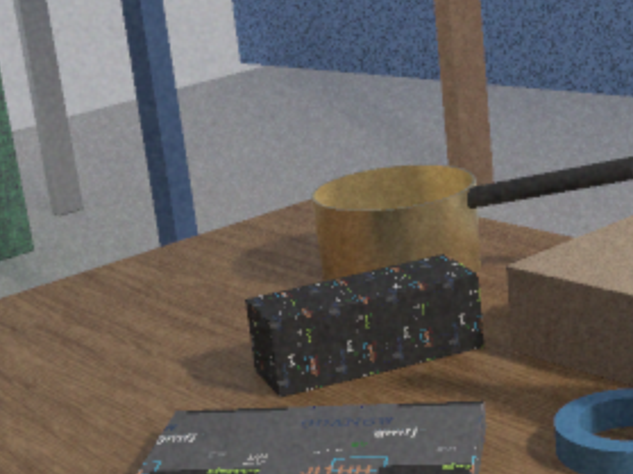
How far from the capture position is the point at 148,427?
123.4 centimetres

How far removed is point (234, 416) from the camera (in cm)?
117.7

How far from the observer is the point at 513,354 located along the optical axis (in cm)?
129.8

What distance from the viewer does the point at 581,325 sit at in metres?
1.230

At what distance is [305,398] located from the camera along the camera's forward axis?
1.258m

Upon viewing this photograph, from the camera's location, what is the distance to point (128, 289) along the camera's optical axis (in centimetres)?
160.9

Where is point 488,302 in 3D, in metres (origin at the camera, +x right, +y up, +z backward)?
(0.168, -0.064, -1.433)

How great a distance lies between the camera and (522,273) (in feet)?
4.162

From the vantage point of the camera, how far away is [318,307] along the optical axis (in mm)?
1264

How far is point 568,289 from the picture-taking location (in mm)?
1231

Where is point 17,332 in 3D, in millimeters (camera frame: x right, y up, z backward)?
(-314, -99, -1513)
